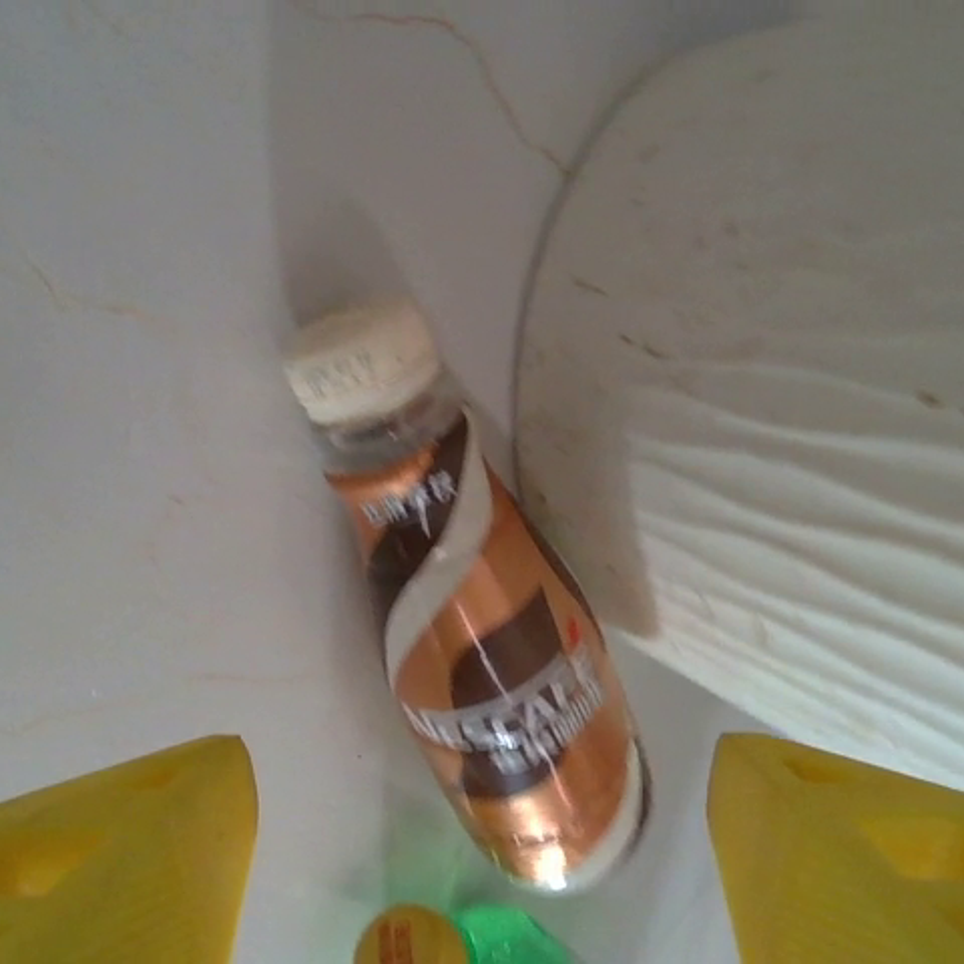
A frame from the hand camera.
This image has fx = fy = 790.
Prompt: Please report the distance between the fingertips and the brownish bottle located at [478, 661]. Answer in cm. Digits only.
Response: 8.9

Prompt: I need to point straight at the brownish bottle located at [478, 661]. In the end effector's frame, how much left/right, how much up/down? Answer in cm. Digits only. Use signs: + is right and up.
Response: (0.1, -4.5)

